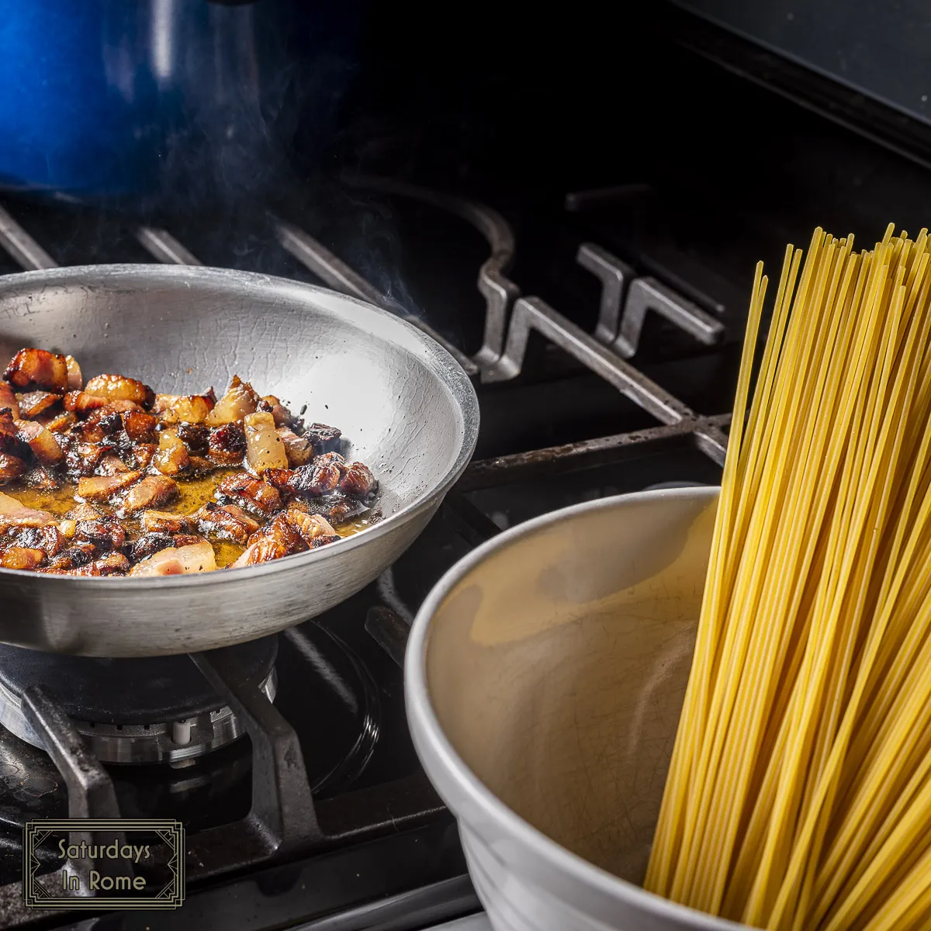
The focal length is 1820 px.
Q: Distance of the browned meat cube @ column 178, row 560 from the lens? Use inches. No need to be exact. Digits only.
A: 30
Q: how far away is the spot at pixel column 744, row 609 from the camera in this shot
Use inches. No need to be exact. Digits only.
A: 24
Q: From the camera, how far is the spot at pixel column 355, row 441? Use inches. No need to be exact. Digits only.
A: 35
